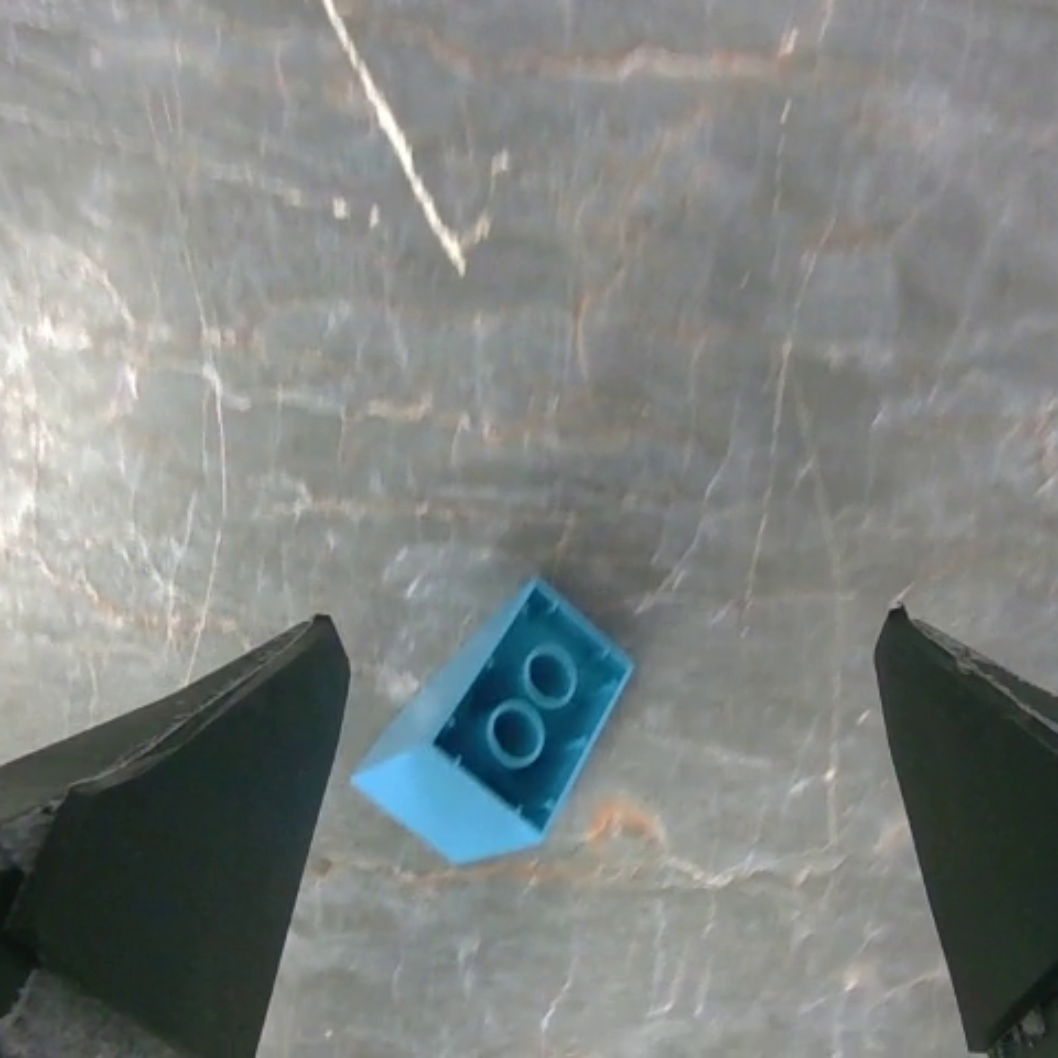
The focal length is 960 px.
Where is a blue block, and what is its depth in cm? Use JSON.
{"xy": [470, 765], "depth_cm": 19.2}
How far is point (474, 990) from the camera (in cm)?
23.4
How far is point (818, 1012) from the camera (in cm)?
25.0
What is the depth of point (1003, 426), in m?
0.231
